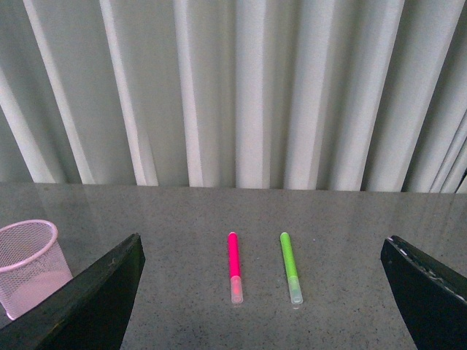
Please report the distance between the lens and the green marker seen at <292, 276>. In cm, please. Approximately 41.7cm
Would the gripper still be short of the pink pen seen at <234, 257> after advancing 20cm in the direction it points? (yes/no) Yes
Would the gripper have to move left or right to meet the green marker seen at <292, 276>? Right
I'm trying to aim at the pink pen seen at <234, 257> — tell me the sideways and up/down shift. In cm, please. Left 0.8cm, down 26.1cm
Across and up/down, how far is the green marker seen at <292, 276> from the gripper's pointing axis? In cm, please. Right 7.6cm, down 26.1cm
